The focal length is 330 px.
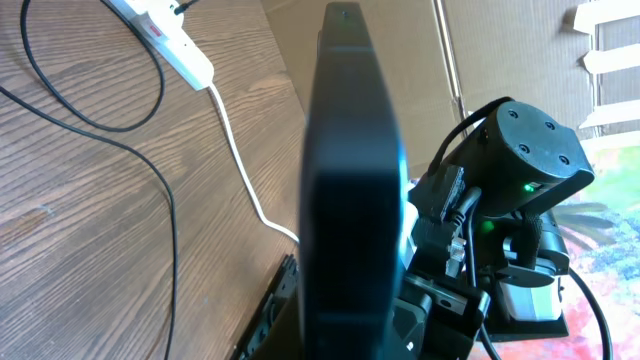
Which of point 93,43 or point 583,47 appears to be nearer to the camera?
point 93,43

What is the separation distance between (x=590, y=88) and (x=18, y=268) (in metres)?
1.093

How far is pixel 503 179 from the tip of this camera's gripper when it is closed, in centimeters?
15.4

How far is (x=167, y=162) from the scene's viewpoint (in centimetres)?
50.2

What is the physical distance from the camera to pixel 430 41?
821 mm

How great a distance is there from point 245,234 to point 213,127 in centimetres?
21.5

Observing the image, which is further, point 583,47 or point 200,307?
point 583,47

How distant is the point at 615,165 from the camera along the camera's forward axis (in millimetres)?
833

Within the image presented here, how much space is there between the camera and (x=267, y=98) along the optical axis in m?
0.821

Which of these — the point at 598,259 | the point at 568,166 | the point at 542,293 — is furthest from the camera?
the point at 598,259

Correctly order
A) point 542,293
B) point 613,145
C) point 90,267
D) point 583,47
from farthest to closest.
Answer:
point 613,145, point 583,47, point 90,267, point 542,293

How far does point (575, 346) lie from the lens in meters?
1.135

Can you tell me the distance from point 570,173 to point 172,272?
0.481 m

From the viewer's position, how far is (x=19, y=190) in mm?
327

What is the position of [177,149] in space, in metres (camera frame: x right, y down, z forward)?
(-0.233, -0.051, 0.526)

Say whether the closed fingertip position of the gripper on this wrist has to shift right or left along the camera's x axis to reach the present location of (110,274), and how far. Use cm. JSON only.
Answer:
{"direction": "left", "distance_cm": 25.5}

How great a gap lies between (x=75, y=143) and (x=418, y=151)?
2.684 ft

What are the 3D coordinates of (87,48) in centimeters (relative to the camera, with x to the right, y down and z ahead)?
(-30.5, -17.3, 42.0)

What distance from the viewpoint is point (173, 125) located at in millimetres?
527

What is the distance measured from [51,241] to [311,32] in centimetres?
77.1

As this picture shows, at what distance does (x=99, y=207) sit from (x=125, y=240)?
5.3 cm

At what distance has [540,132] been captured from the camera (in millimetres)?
200

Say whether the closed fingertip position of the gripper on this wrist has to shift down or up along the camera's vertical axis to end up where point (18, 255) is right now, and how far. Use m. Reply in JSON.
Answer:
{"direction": "down", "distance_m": 0.040}

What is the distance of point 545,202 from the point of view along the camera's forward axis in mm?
217

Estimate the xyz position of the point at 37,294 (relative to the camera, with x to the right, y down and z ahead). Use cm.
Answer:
(-28.6, 11.5, 32.5)

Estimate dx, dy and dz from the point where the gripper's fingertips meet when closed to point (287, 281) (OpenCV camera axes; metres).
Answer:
(-0.071, 0.185, 0.609)

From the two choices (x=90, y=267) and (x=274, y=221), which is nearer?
(x=90, y=267)
